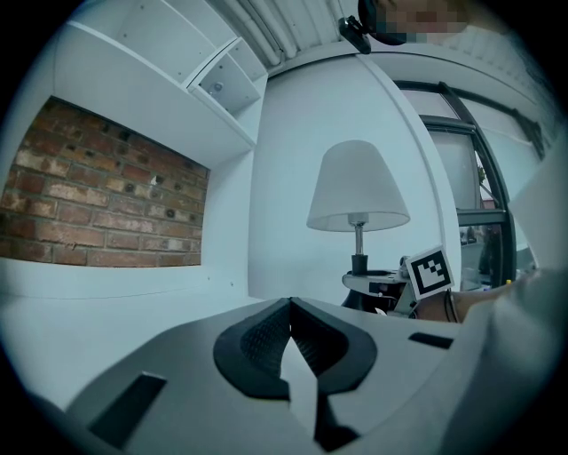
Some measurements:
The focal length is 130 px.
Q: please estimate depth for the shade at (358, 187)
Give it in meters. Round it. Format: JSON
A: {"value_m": 0.19}
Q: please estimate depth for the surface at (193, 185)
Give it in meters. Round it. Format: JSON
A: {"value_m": 0.50}
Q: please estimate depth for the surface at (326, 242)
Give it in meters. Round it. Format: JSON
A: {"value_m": 0.60}
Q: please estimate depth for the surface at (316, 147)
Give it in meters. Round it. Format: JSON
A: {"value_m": 0.67}
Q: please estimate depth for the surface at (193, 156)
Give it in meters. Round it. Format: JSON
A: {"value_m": 0.42}
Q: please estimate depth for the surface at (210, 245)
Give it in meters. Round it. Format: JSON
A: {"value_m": 0.45}
